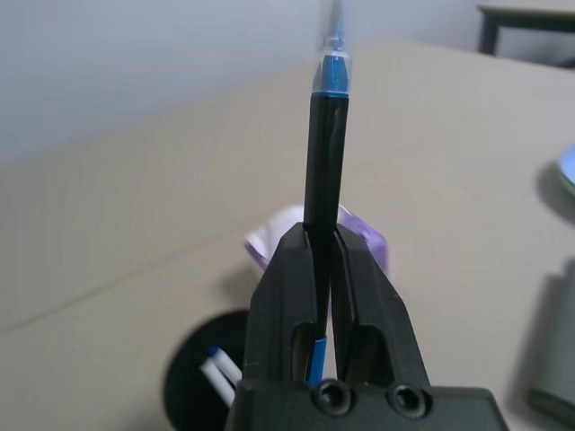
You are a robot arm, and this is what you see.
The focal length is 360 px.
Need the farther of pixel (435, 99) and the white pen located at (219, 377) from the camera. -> pixel (435, 99)
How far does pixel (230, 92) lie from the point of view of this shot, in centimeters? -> approx. 96.7 cm
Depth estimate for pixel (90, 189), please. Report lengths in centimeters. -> approx. 69.1 cm
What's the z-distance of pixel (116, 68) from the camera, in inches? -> approx. 35.7 in
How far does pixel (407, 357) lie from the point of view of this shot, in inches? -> approx. 2.9 in
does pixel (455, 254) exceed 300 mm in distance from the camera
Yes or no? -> yes
